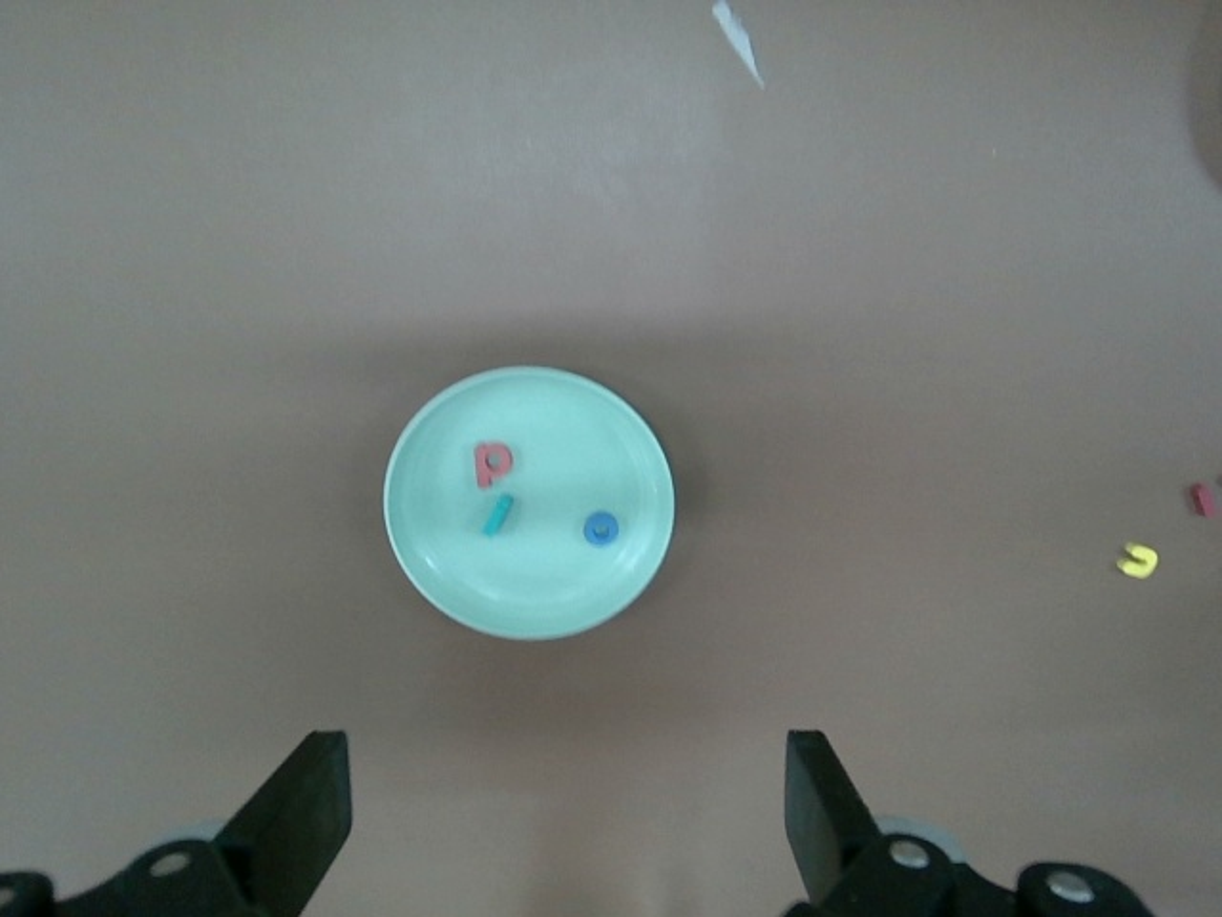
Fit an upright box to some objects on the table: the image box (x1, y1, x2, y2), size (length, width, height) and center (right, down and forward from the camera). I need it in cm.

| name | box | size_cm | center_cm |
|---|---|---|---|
| turquoise plate | [384, 367, 674, 640] | [19.2, 19.2, 2.4] | [-5.6, 3.2, 52.2] |

